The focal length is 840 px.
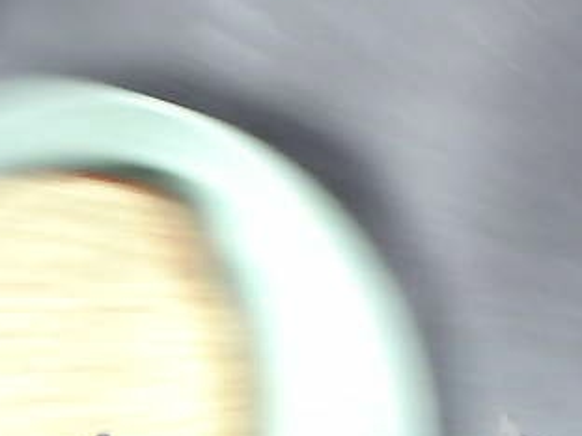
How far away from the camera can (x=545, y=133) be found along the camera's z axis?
23.0 centimetres

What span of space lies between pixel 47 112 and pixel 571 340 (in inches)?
6.45

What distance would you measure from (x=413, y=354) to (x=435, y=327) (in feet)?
0.033

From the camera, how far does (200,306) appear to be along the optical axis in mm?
237

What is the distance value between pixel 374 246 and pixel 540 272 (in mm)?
47

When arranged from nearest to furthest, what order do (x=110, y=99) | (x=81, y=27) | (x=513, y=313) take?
(x=513, y=313) < (x=110, y=99) < (x=81, y=27)

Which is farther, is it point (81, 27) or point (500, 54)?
point (81, 27)

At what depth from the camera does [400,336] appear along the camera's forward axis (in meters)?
0.234

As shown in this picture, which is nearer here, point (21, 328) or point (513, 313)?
point (513, 313)

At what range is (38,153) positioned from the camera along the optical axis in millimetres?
259

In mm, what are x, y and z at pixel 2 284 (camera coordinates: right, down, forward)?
(-86, 20, 254)

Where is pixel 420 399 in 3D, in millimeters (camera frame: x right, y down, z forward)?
(36, 50, 228)

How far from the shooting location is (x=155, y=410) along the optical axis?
0.778 feet

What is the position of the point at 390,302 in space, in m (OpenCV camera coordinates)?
(0.028, 0.024, 0.237)

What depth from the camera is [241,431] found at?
0.230 metres

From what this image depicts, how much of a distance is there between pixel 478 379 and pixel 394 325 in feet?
0.090

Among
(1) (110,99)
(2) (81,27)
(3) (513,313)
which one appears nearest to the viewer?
(3) (513,313)

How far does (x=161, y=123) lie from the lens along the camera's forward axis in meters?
0.248

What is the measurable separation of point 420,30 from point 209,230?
0.083 metres

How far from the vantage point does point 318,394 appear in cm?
23.9

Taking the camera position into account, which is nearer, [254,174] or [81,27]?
[254,174]

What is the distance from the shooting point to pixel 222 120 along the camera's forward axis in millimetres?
257
